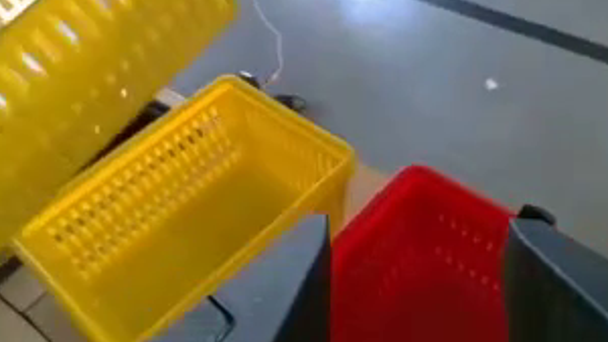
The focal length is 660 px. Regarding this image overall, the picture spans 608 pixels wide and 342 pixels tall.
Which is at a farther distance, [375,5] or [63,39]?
[375,5]

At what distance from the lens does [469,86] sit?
186.3 cm

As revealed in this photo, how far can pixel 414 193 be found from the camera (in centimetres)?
32.4

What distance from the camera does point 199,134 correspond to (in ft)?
1.48

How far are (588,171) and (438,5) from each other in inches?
33.18

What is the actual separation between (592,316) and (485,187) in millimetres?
1597

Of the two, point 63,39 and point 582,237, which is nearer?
point 63,39

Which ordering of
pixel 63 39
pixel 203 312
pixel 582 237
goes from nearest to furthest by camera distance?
pixel 203 312
pixel 63 39
pixel 582 237

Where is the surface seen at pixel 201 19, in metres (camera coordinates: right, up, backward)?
(-0.050, 0.075, -0.322)

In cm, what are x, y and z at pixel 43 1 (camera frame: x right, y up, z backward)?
(-10.7, 7.1, -27.4)

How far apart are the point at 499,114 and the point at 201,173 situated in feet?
4.77

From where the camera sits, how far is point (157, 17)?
30.9 cm

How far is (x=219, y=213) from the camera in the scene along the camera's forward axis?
0.44 m

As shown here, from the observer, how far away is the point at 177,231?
17.18 inches

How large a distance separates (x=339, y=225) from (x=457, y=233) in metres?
0.10

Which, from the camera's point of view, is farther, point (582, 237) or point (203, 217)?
point (582, 237)

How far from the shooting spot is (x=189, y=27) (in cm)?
32.0

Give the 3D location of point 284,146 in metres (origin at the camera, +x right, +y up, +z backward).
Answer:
(-0.012, 0.016, -0.434)

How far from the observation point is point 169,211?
0.45m

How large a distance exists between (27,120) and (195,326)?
25.1 cm

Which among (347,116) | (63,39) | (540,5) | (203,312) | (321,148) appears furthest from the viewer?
(540,5)

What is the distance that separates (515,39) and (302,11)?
2.422 feet

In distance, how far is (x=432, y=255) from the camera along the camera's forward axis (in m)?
0.34
